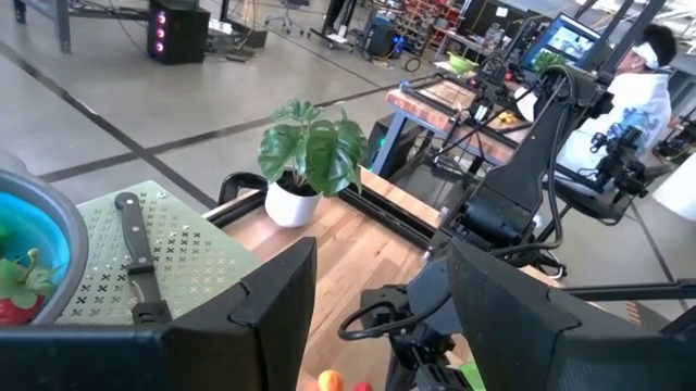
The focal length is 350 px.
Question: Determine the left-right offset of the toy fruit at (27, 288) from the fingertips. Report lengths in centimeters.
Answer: 22.4 cm to the left

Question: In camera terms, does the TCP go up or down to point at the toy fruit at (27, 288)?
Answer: down

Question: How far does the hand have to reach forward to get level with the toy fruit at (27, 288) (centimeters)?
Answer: 9.8 cm

